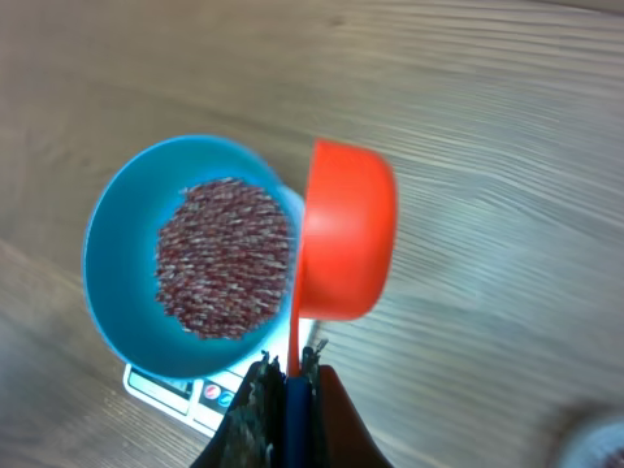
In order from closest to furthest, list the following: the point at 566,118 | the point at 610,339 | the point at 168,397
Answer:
the point at 610,339 → the point at 566,118 → the point at 168,397

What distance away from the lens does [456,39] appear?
1.164 ft

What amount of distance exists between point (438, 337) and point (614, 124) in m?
0.207

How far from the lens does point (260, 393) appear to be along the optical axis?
0.073m

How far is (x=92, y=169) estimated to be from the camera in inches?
17.33

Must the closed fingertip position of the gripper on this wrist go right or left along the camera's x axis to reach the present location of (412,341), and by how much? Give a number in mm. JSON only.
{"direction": "right", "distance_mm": 81}

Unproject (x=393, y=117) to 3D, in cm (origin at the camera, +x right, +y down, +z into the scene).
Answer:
(6.9, -10.0, 36.1)

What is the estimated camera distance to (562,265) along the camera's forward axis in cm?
31.3

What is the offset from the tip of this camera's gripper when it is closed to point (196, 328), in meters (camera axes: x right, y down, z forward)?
(-0.089, 0.040, 0.236)

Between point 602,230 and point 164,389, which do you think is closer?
point 602,230

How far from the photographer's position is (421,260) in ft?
1.116

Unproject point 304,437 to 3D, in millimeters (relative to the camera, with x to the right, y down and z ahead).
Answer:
(-1, 36, 74)

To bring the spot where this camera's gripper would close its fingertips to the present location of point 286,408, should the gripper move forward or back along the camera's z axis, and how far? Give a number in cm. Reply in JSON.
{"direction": "back", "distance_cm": 2.4}

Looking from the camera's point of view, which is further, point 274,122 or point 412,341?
point 274,122

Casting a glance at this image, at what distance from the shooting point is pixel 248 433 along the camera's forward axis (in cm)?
6.2

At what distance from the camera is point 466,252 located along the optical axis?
0.332 m

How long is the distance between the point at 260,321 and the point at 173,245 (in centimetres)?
9.9

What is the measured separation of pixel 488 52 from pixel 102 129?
0.384m

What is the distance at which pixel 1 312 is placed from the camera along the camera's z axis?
0.449 meters

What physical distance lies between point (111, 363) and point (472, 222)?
0.355 metres

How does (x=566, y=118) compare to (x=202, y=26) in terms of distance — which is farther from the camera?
(x=202, y=26)

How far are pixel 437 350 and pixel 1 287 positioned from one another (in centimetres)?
45.6

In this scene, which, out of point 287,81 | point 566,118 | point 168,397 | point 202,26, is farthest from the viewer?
point 202,26

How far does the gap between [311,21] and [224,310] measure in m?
0.276

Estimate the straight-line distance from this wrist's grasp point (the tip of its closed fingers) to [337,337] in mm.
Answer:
261

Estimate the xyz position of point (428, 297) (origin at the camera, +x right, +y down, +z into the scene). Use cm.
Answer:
(9.2, 5.0, 33.5)

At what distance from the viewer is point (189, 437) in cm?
37.4
